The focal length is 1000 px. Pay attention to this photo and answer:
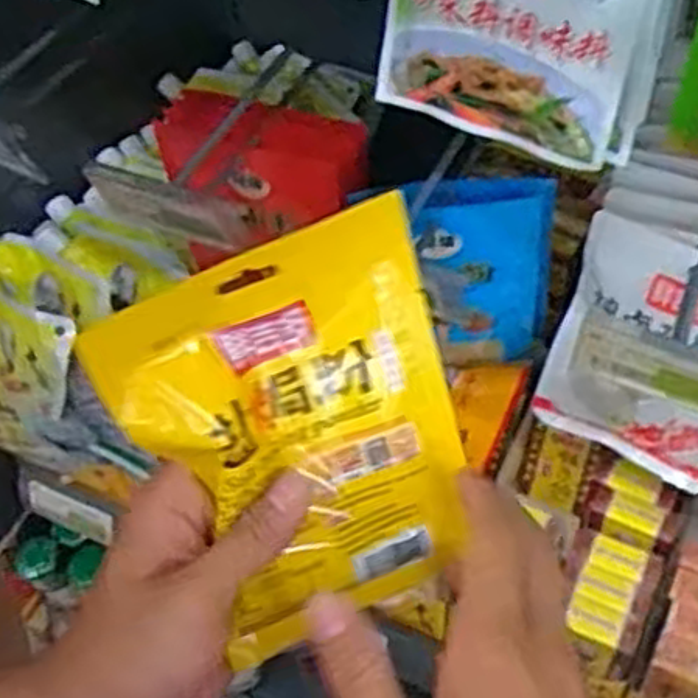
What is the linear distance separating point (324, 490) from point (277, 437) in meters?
0.028

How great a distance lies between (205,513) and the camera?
0.405m

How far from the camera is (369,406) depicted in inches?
16.51

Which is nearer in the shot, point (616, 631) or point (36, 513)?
point (616, 631)

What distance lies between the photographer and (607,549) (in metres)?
0.687

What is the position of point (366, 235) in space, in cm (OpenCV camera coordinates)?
(0.7, -4.4, 38.7)

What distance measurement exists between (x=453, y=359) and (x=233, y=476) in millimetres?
324

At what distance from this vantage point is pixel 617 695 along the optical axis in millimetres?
703

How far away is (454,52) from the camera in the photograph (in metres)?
0.435

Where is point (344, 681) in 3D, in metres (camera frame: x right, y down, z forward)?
(-0.001, 0.109, 0.346)

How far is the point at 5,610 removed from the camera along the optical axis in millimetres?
560

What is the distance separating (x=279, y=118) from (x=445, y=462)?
28.5 cm

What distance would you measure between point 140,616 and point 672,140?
308 millimetres

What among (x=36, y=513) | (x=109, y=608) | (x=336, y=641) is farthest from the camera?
(x=36, y=513)

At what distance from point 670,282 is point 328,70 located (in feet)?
1.610

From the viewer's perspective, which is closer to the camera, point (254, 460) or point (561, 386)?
point (254, 460)

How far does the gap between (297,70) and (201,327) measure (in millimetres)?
601

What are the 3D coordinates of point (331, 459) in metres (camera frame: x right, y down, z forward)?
(-0.006, 0.045, 0.422)

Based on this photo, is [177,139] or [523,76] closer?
[523,76]

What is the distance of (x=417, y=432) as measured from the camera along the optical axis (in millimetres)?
425

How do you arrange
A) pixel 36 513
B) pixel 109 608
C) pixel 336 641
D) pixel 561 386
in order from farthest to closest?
pixel 36 513
pixel 561 386
pixel 109 608
pixel 336 641

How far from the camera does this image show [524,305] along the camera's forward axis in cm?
65.0

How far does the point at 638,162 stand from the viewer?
571mm
